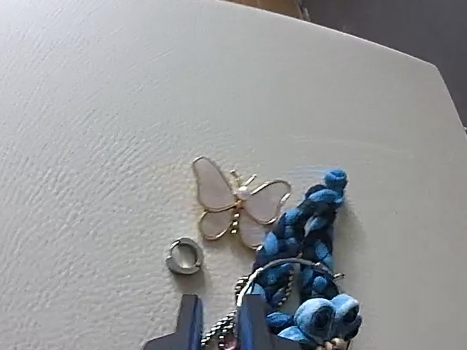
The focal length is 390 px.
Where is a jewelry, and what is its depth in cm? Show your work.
Location: (234, 208)
Edge pixels: (197, 195), (275, 218)
Apparent span = sqrt((275 - 197)^2 + (218 - 195)^2) = 81 px
Actual span ≈ 3.2 cm
Distance from the camera = focal length * actual span / apparent span = 390 * 3.2 / 81 = 15.4 cm
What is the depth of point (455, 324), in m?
0.175
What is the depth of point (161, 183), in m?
0.142
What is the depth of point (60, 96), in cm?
13.8
